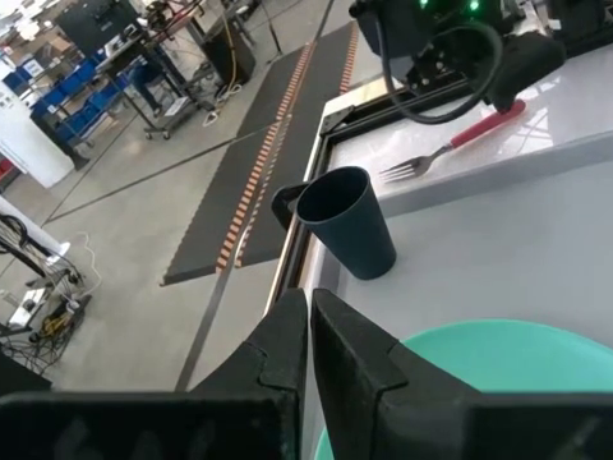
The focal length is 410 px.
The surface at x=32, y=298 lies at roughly 295 cm from the camera.
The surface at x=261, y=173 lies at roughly 272 cm from the camera.
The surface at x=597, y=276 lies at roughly 35 cm from the camera.
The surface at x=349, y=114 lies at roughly 73 cm from the camera.
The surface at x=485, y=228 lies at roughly 43 cm from the camera.
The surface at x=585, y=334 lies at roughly 32 cm from the camera.
